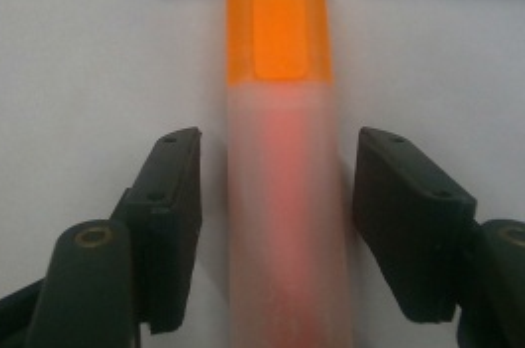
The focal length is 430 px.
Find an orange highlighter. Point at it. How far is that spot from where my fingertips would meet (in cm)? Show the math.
Where the fingertips would meet: at (266, 159), depth ≈ 11.2 cm
Orange highlighter: at (288, 267), depth ≈ 7.9 cm
Forward = object depth - fingertip depth = 7.9 - 11.2 = -3.3 cm
Right of the fingertips ≈ 0.1 cm
Down from the fingertips ≈ 1.8 cm
Distance = sqrt(forward^2 + right^2 + down^2) = sqrt((-3.3)^2 + 0.1^2 + 1.8^2) = 3.8 cm
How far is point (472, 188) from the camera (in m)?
0.109
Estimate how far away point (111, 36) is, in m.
0.121
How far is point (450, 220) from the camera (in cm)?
6.6
